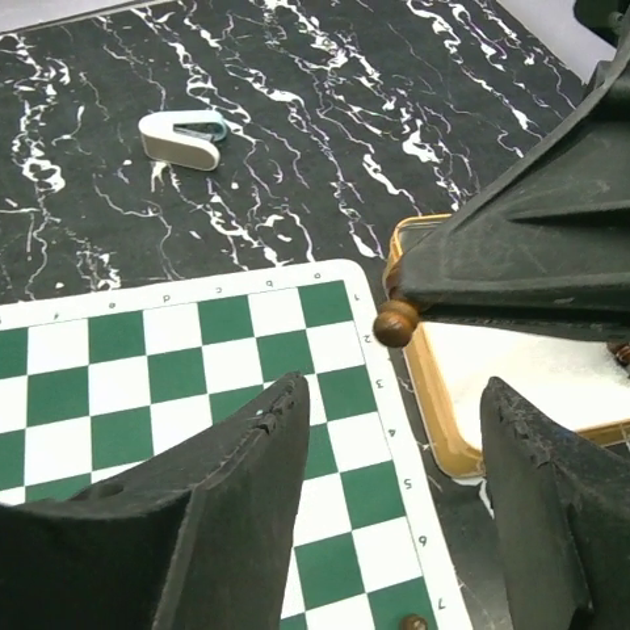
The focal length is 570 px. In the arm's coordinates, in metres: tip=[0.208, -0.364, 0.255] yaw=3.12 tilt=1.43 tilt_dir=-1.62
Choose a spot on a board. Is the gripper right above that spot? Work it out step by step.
Board: pixel (24, 397)
Spot straight below the gripper: (328, 547)
Error right in the image ≈ -0.201 m
Error up in the image ≈ 0.084 m
Image right, in the arm's axes = (cos(yaw), sin(yaw)) = (cos(3.12), sin(3.12)) = (-1.000, 0.022)
Image up, in the arm's axes = (-sin(yaw), cos(yaw)) = (-0.022, -1.000)
Move = error right × image right + error up × image up = -0.201 × (-1.000, 0.022) + 0.084 × (-0.022, -1.000) = (0.199, -0.088) m
Target = tip + move = (0.208, -0.364) + (0.199, -0.088) = (0.407, -0.452) m
Length of the move = √(0.199² + (-0.088)²) = 0.218 m
Lined up (within 0.02 m)? 0.218 ≥ 0.02, so no
